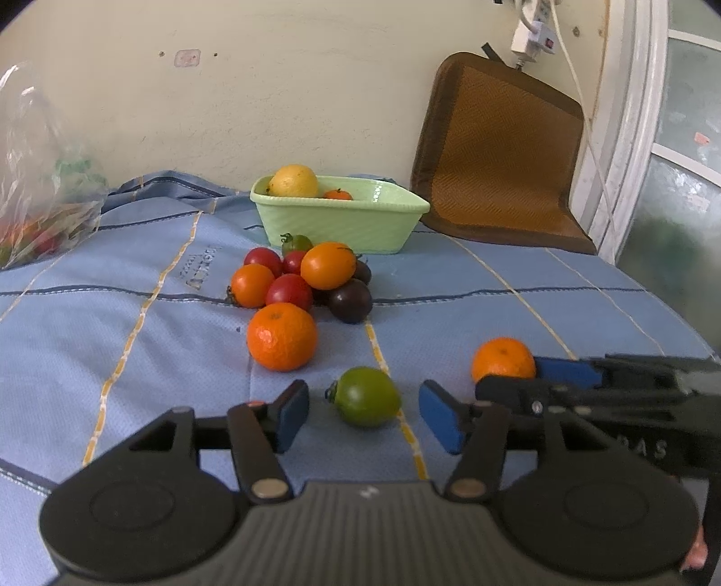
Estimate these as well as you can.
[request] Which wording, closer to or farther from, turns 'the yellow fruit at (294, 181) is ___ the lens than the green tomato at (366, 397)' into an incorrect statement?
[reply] closer to
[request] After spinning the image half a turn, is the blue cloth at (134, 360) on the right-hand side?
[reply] yes
